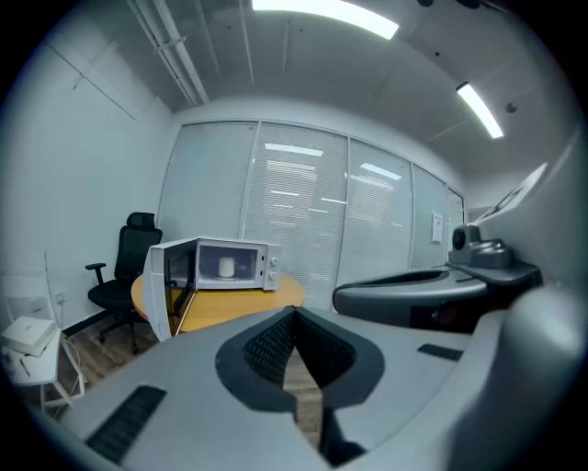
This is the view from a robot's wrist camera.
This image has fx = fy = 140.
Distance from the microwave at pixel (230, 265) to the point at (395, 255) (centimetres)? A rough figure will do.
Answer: 196 centimeters
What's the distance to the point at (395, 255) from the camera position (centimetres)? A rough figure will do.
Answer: 163 centimeters
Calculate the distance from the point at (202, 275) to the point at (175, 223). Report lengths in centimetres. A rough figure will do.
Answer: 118 centimeters
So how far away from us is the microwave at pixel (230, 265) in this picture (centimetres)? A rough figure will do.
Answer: 71 centimeters
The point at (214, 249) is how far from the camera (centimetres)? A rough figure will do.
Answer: 66 centimeters
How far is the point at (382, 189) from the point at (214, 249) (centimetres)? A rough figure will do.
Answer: 197 centimeters
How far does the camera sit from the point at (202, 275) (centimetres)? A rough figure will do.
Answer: 65 centimeters
